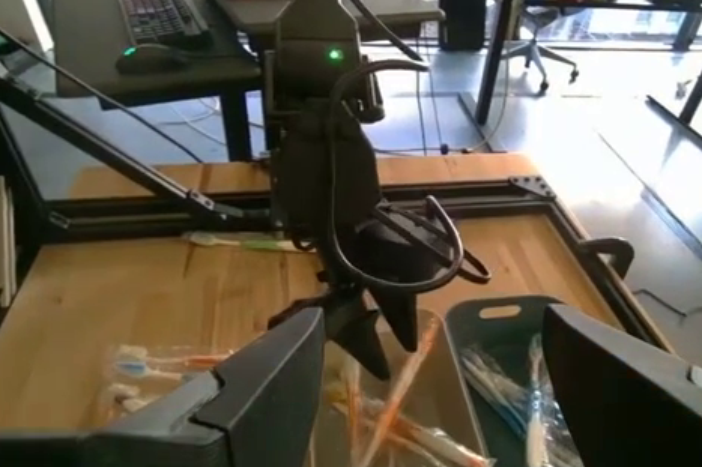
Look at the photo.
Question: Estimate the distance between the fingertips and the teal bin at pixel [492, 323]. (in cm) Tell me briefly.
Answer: The gap is 43.6cm.

